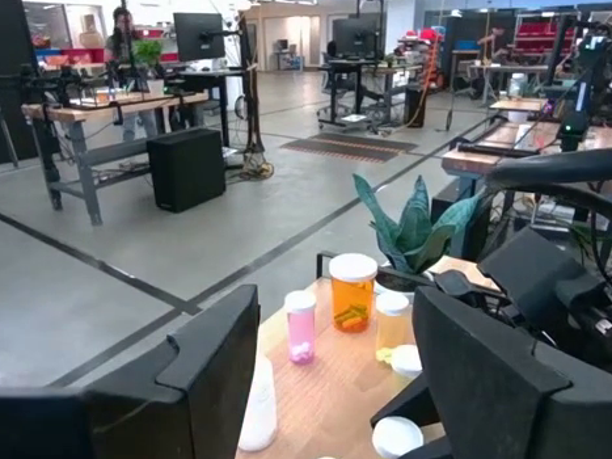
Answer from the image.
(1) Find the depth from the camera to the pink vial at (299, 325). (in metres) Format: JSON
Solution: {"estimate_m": 0.36}
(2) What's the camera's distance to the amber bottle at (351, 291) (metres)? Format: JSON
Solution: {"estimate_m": 0.40}
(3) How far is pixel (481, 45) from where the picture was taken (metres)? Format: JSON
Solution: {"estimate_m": 5.03}
